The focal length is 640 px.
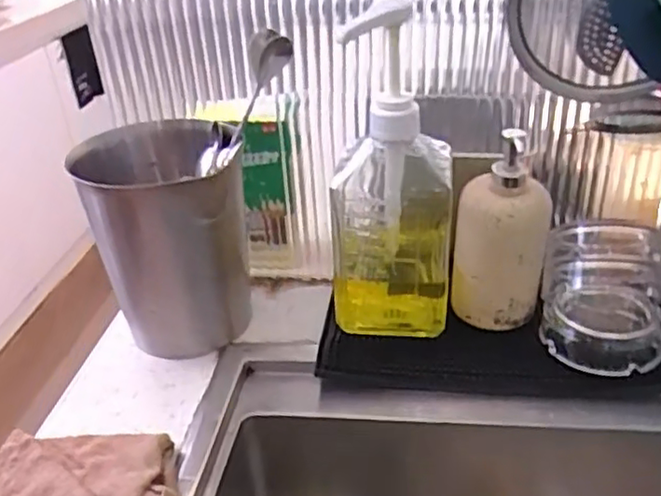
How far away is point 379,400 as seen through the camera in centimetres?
54.3

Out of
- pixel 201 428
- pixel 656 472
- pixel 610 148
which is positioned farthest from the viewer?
pixel 656 472

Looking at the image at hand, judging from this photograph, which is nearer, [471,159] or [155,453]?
[155,453]

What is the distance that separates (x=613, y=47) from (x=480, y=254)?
7.91 inches

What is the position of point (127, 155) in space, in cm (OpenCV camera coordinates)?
(-17.8, -8.2, 58.1)

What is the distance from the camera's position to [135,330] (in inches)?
23.59

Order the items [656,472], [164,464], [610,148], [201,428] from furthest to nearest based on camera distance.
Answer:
[656,472] > [610,148] > [201,428] > [164,464]

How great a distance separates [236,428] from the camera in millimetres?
532

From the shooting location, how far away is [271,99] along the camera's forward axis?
62.8 cm

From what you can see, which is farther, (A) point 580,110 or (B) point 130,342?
(B) point 130,342

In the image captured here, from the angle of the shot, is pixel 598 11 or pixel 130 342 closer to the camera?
pixel 598 11

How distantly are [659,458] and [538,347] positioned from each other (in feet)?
0.920

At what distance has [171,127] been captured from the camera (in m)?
0.589

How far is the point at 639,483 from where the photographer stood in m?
0.719

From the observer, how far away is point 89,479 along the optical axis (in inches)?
17.72

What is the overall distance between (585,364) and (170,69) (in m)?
1.368

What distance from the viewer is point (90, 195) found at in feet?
1.651

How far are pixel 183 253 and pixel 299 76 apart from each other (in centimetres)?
21.0

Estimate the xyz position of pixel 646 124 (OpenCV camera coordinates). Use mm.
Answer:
(275, -108, 546)

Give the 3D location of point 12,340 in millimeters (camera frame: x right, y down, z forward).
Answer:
(-956, 280, 2012)

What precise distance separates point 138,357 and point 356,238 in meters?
0.229

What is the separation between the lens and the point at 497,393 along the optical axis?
0.536 m

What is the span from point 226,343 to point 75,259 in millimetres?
1474
